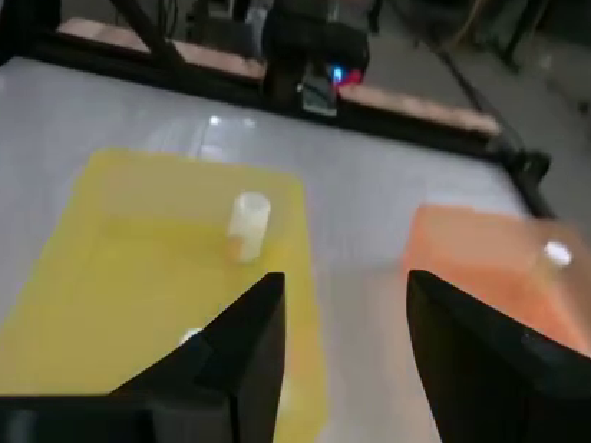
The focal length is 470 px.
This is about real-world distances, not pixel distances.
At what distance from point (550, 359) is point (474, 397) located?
0.64 inches

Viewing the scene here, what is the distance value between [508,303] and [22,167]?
1.690ft

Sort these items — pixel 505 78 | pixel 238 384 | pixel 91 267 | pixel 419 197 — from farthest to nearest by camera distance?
pixel 505 78
pixel 419 197
pixel 91 267
pixel 238 384

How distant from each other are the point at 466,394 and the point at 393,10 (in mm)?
4634

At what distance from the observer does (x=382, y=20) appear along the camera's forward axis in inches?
159.19

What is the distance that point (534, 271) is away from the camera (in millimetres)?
504

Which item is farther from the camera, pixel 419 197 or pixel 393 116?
pixel 393 116

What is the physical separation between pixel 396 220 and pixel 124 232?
0.978ft

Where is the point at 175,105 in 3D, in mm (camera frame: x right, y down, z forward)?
(-163, -159, 640)

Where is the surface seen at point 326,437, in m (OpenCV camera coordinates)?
(0.022, 0.151, 0.325)

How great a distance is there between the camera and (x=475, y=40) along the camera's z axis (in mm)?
4004

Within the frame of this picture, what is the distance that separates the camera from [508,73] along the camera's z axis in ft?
12.813

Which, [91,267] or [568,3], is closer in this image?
[91,267]

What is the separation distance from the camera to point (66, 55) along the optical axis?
0.656m

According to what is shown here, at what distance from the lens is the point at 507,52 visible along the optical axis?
13.503 ft

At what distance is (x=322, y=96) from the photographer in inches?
27.20

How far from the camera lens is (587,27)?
4.224 m

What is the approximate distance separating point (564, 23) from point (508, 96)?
1499mm

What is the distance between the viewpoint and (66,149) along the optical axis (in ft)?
1.692

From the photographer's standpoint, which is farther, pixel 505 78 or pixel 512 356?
pixel 505 78

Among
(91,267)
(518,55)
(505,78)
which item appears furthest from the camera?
(518,55)

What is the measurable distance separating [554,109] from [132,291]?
3.885m

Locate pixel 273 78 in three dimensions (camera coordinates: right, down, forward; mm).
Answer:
(-31, -207, 670)
